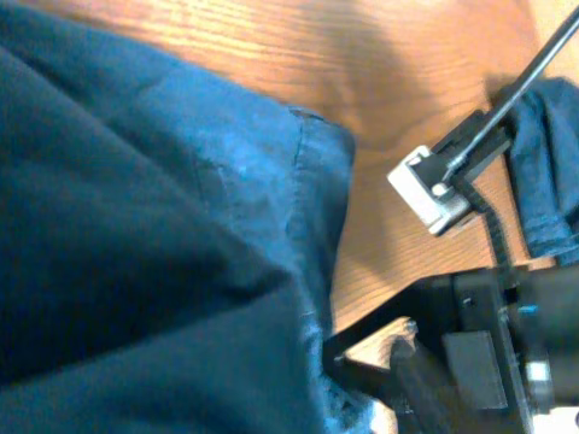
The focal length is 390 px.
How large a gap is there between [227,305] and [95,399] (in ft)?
0.215

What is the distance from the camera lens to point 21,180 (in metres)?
0.156

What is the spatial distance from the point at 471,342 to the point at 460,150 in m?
0.083

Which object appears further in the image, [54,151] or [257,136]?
[257,136]

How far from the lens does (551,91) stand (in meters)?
0.510

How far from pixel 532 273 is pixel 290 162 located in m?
0.144

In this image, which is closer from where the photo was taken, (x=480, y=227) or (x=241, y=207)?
(x=241, y=207)

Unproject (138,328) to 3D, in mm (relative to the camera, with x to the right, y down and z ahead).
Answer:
(-63, 47, 171)

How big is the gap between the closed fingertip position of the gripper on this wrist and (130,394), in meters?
0.102

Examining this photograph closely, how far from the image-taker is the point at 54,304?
0.510 feet

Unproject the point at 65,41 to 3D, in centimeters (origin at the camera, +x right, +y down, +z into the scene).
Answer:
(-9.5, -7.5, 17.6)

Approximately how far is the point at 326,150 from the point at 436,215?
105 millimetres

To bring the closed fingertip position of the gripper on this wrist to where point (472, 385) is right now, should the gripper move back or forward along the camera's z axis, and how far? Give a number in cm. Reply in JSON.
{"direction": "forward", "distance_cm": 3.9}

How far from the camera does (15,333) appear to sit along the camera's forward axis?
0.147 meters

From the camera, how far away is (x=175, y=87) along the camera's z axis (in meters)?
0.202

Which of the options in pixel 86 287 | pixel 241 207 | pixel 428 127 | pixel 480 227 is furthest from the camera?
pixel 480 227

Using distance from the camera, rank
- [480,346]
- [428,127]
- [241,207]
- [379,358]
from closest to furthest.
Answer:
1. [480,346]
2. [241,207]
3. [379,358]
4. [428,127]

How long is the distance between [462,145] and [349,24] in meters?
0.196

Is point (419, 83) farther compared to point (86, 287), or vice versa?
point (419, 83)

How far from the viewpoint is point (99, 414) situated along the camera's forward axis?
0.497ft

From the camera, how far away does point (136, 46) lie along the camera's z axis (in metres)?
0.194

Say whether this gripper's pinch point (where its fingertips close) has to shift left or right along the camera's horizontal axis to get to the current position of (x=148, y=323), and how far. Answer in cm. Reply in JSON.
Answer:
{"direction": "left", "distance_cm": 6.8}

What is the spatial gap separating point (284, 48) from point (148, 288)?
181 mm

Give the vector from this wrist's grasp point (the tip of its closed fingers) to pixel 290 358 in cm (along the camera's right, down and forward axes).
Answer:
(-0.7, 4.2, 11.4)

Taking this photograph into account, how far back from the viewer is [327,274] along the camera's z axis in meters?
0.248

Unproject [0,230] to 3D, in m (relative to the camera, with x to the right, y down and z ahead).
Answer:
(-0.103, 0.005, 0.150)

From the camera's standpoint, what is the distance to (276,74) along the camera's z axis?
0.851 ft
